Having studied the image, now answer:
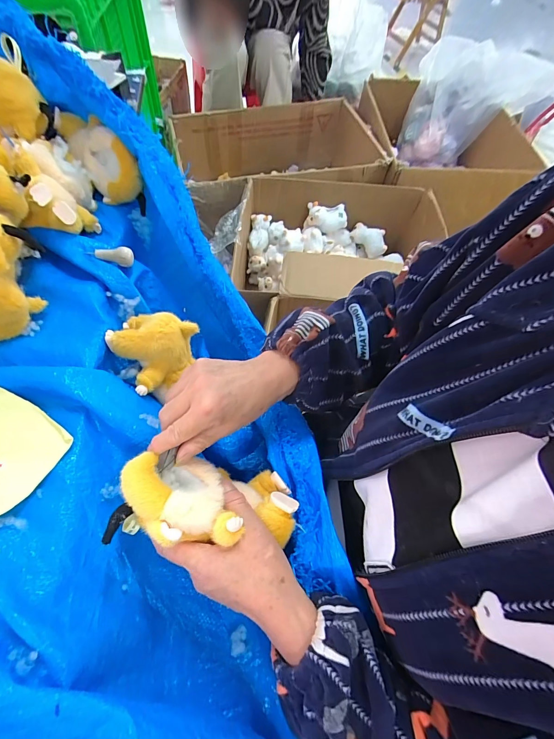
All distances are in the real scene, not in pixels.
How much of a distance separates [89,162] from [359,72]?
4.909 ft

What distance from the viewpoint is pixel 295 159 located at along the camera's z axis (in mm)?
1536

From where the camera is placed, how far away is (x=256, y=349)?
502 mm

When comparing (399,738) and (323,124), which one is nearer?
(399,738)

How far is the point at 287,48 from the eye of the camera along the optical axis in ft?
4.571

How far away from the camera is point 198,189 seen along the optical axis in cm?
98.9

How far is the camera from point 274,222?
1123mm

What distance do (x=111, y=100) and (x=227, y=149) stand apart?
1.076 meters

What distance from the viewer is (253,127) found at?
1.373 metres

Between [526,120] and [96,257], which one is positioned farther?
[526,120]

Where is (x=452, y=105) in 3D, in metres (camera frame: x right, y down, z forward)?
(0.671, -1.010, 1.484)

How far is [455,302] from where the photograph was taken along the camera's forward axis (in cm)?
27.5

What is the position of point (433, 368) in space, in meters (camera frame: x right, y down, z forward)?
(0.115, 0.003, 0.258)

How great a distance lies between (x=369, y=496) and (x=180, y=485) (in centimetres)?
16.9

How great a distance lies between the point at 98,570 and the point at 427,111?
190.1 cm

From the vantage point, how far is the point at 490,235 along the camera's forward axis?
0.258 meters

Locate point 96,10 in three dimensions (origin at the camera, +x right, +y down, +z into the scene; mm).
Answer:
(-397, -757, 764)

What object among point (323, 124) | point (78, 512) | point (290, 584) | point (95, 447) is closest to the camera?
point (290, 584)

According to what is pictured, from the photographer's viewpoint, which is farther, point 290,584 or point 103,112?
point 103,112

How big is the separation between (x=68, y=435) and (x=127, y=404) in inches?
2.53

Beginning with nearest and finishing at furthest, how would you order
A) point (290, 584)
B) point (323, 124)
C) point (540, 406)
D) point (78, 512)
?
point (540, 406) < point (290, 584) < point (78, 512) < point (323, 124)

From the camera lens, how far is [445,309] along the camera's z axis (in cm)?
28.4

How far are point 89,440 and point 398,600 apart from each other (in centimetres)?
29.7
